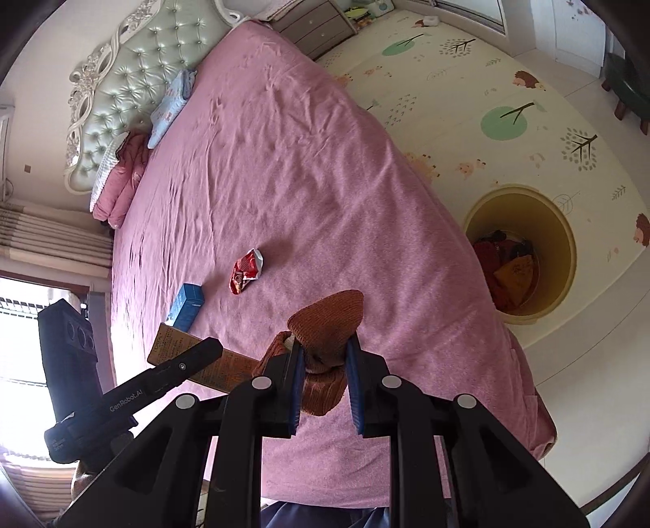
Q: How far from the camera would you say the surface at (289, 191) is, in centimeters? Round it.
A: ~39 centimeters
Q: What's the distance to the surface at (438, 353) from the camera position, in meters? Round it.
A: ~0.23 meters
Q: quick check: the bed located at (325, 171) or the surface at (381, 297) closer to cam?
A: the surface at (381, 297)
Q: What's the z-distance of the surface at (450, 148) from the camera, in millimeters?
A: ~733 millimeters
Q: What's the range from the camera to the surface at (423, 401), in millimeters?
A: ~69 millimeters
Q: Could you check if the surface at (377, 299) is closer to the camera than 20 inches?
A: yes
